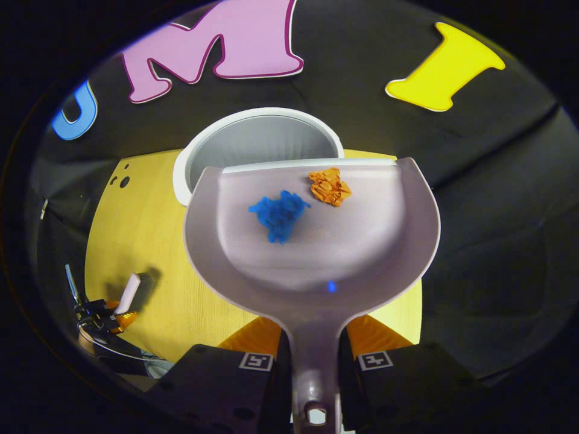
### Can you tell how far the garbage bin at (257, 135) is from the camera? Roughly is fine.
Roughly 0.33 meters

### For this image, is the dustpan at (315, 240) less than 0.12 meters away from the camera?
No

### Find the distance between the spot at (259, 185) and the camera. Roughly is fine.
Roughly 0.19 meters

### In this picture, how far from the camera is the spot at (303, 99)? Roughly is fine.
Roughly 0.32 meters

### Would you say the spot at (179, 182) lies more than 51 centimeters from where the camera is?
No

